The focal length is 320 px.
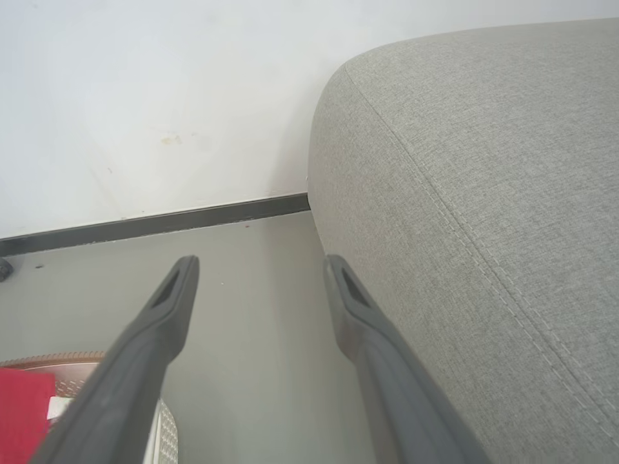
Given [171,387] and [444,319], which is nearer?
[444,319]

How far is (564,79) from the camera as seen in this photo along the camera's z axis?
287 mm

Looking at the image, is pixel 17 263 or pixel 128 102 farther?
pixel 17 263

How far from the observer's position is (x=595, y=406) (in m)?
0.140

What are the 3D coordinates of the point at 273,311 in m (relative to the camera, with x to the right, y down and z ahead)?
(-0.062, 0.139, 0.545)

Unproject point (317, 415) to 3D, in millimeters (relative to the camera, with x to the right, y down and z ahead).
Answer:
(12, 257, 427)

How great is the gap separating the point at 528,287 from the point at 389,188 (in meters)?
0.131

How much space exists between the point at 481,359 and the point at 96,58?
0.579 m

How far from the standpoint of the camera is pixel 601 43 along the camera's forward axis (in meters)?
0.339

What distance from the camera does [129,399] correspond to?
0.057 m

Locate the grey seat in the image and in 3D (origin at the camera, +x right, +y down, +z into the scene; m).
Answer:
[504,194], at (0.123, -0.023, 0.216)

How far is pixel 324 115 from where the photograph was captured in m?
0.452

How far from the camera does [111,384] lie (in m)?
0.058

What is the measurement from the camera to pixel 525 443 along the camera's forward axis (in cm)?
15.6

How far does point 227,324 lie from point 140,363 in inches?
19.40

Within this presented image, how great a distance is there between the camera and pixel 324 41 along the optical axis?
1.612 ft

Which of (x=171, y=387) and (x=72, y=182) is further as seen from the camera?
(x=72, y=182)

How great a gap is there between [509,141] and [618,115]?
7.9 cm
